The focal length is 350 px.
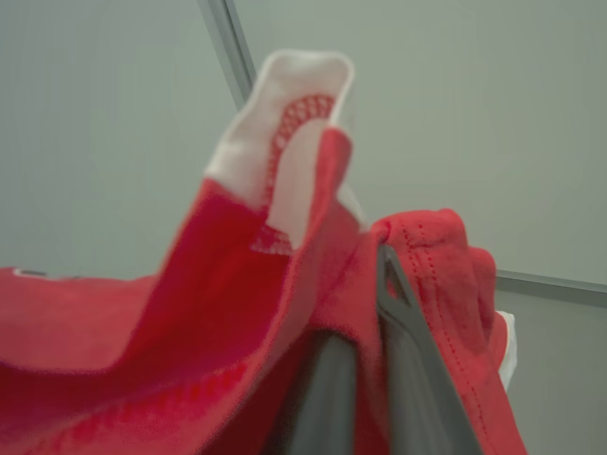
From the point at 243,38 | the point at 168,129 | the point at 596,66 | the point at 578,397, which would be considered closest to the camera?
the point at 596,66

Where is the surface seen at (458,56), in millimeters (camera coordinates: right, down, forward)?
(273, -305, 570)

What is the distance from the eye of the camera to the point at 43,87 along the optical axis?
2.225 feet

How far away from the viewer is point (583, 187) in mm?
544

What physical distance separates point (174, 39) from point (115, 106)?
0.559 ft

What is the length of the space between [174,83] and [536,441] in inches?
35.84

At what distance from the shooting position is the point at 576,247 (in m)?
0.60

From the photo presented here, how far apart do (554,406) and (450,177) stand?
464 mm

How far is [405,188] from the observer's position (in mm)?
780

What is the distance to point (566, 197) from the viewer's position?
568 mm

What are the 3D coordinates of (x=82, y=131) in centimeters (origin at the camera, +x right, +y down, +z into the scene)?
(-41.4, -18.2, 71.0)

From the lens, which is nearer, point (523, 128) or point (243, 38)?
point (523, 128)

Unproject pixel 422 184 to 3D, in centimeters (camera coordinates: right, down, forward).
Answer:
(26.9, -9.7, 74.6)

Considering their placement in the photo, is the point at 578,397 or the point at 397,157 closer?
the point at 578,397

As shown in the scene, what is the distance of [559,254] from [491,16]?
47.3 centimetres

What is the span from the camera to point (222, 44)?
76.0 cm

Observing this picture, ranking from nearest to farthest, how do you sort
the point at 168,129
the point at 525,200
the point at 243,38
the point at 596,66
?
the point at 596,66 < the point at 525,200 < the point at 168,129 < the point at 243,38

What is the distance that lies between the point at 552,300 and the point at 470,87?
50.6 centimetres

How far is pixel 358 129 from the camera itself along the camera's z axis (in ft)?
2.51

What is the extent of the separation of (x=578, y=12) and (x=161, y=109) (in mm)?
738

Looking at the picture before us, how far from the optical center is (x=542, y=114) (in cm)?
53.1

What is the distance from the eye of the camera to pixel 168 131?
0.74 meters
